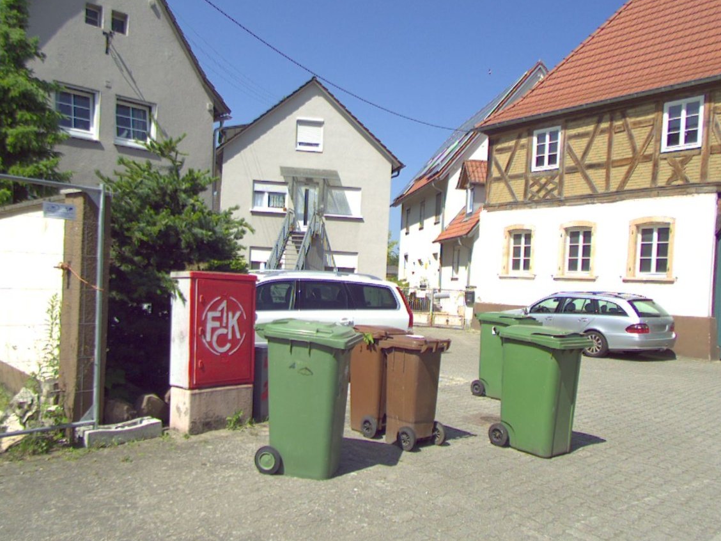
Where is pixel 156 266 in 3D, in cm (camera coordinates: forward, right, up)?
(594, -196, 4)

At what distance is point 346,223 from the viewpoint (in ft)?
89.9

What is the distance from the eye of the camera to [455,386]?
348 inches

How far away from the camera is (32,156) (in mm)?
10730

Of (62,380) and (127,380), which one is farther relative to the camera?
(127,380)

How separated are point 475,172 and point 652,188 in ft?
42.3

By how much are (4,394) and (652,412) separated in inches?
285

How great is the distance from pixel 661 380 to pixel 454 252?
804 inches

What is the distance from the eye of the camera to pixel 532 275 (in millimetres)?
19601

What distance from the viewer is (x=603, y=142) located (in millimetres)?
18249

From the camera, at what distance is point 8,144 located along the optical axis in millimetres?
9945

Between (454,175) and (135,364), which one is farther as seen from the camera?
(454,175)

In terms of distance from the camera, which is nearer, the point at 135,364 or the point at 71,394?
the point at 71,394

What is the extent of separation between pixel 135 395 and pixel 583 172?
54.4 ft

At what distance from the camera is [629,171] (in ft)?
57.7

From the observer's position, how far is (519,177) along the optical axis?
66.6 ft

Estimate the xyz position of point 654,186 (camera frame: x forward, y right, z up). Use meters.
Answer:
(17.03, 7.40, 2.02)

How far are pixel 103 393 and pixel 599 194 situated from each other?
1600 cm

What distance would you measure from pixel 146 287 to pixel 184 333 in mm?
537

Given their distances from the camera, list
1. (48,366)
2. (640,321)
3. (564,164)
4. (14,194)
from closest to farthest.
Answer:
(48,366) < (14,194) < (640,321) < (564,164)

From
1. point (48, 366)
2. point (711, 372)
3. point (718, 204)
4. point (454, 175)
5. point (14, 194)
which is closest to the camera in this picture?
point (48, 366)

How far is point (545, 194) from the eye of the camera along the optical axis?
19.5m

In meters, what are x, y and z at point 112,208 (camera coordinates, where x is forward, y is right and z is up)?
(5.84, -2.35, 0.57)
